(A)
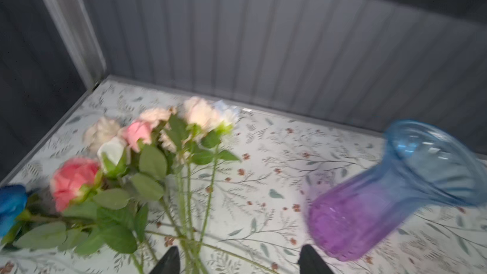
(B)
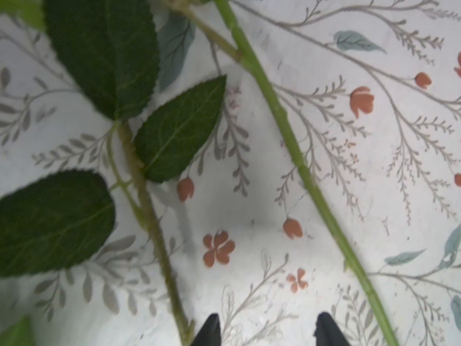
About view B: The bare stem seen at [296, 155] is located 7.6 centimetres from the end effector's fingertips.
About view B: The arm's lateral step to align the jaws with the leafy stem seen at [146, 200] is 5.4 centimetres to the left.
